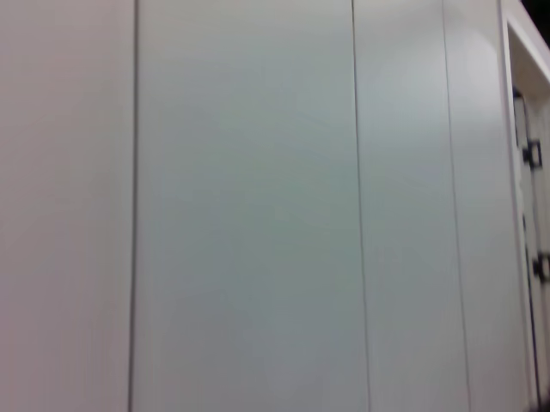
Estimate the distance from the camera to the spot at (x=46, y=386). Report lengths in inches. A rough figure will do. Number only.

14

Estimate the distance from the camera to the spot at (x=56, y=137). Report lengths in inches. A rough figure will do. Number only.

15

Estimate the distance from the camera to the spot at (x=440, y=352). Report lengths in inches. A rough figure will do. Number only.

35

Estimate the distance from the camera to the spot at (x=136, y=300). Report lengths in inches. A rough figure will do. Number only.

16

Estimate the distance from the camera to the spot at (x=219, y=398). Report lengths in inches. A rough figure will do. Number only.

19

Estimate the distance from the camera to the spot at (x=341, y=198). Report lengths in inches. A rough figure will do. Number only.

27

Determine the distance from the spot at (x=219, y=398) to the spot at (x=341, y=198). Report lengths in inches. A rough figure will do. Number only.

12

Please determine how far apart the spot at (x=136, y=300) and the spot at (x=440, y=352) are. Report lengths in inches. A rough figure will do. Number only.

25

